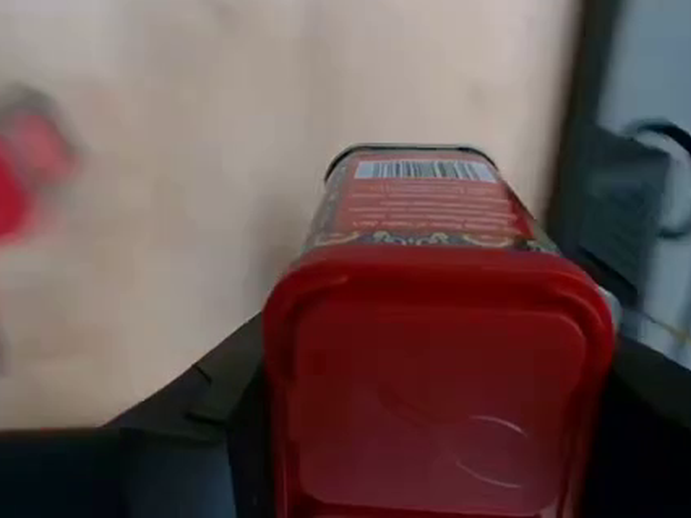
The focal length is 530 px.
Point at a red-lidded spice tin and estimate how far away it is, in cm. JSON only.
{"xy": [440, 333], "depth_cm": 6.7}
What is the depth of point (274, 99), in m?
0.28
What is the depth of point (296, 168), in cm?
30.4
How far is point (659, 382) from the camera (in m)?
0.07
